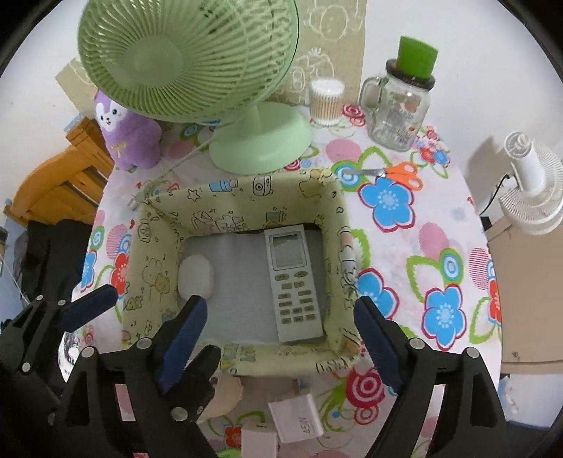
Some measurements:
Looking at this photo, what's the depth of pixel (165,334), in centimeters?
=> 7.7 cm
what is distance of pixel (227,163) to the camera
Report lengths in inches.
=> 12.2 in
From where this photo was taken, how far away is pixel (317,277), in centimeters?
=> 22.5 cm
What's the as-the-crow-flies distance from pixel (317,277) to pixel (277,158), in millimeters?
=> 179 mm
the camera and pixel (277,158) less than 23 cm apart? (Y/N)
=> N
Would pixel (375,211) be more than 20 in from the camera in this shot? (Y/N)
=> N
